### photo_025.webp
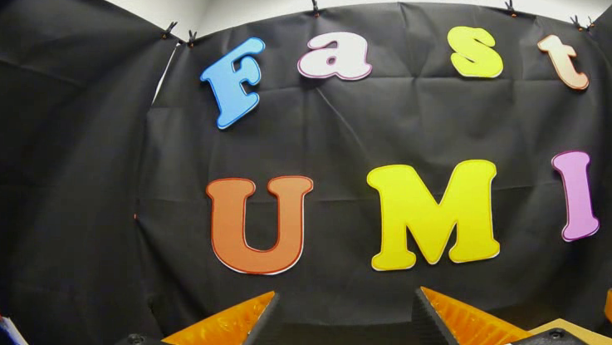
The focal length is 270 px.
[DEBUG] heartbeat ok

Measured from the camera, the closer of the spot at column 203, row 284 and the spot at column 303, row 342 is the spot at column 303, row 342.
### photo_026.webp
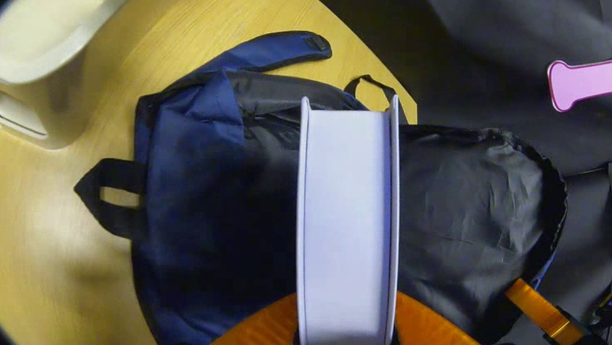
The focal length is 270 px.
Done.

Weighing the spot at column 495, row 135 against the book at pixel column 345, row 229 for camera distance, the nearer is the book at pixel column 345, row 229.
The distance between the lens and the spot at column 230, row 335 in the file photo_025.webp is 95 mm.
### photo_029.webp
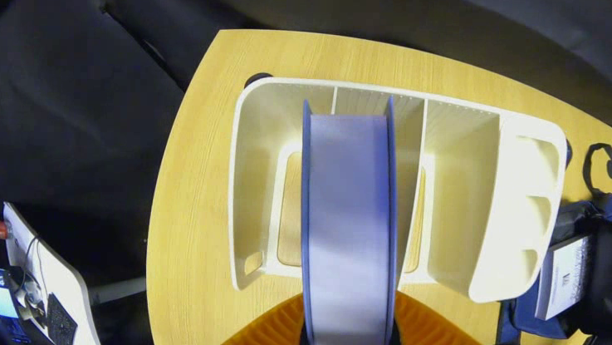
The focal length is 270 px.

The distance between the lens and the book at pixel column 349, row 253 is 104 mm.
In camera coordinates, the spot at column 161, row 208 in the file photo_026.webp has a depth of 186 mm.
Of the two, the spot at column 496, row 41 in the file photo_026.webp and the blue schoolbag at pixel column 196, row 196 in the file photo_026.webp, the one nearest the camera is the blue schoolbag at pixel column 196, row 196 in the file photo_026.webp.
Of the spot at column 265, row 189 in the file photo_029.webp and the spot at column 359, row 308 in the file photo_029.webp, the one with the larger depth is the spot at column 265, row 189 in the file photo_029.webp.
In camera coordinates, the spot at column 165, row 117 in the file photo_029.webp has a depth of 740 mm.
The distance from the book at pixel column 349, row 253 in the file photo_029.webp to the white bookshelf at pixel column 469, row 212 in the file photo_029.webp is 225 mm.
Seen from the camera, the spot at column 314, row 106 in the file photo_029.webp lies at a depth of 254 mm.
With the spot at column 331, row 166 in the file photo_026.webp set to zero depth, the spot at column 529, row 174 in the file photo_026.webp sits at 69 mm.
